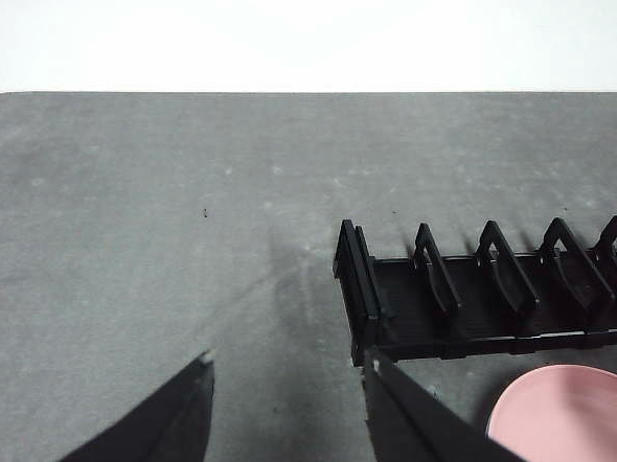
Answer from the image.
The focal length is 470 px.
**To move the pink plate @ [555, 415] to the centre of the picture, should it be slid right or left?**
left

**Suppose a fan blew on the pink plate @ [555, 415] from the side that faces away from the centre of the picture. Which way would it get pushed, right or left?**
left

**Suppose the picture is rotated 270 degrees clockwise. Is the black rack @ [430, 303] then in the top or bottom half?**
top

